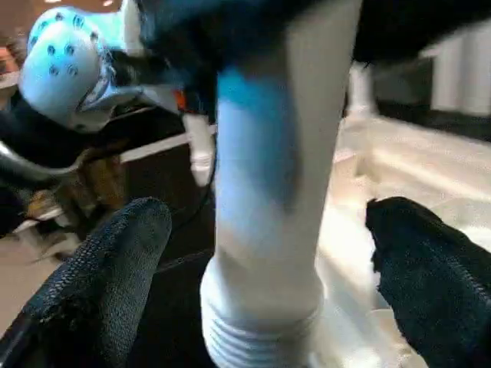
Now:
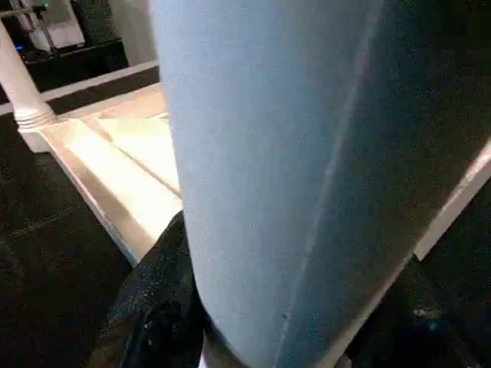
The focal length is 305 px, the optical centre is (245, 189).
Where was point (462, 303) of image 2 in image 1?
out of view
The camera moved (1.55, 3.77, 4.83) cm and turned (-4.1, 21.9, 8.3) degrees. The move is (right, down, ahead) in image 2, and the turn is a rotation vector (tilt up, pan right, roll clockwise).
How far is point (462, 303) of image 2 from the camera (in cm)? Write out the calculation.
In image 1: out of view, so can't triangulate
Depth ≈ 17.1 cm
